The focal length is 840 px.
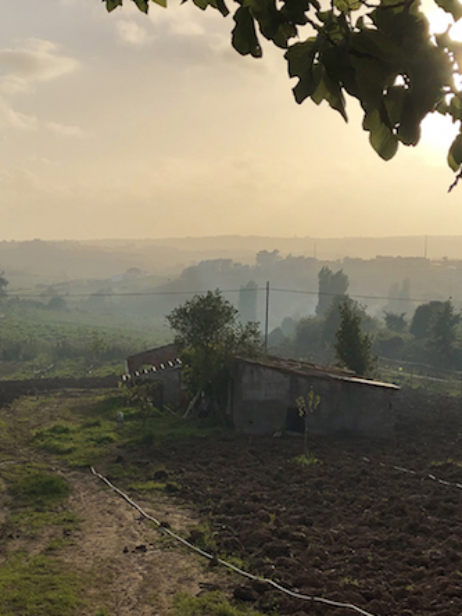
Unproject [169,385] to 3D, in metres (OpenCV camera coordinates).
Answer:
(-2.91, 3.67, 39.16)

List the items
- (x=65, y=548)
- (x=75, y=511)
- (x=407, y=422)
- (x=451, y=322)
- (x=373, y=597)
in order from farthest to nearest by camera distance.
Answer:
(x=451, y=322)
(x=407, y=422)
(x=75, y=511)
(x=65, y=548)
(x=373, y=597)

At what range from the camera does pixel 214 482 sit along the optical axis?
75.1 ft

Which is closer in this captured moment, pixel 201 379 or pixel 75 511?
pixel 75 511

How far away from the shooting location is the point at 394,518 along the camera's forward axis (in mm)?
18557

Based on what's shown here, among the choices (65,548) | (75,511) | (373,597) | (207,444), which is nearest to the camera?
(373,597)

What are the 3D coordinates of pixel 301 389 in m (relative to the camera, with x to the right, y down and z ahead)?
(2.62, 3.13, 32.03)

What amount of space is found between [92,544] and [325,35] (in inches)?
622

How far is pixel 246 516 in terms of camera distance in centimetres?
1877

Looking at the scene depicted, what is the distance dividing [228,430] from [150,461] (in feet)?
22.3

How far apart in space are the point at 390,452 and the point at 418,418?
464 inches

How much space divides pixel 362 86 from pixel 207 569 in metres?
13.9

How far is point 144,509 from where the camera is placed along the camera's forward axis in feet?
64.6

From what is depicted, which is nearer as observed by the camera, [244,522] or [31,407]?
[244,522]

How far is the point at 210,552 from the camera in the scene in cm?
1582

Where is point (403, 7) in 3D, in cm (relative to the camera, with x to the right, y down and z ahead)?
(42, -74, 218)

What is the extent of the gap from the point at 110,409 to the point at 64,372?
1202 inches

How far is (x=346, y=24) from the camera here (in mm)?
2206

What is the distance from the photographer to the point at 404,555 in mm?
15383

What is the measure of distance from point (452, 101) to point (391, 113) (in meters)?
0.50

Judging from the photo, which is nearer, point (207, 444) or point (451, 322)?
point (207, 444)

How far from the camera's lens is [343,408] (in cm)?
3229

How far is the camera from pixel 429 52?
2022mm
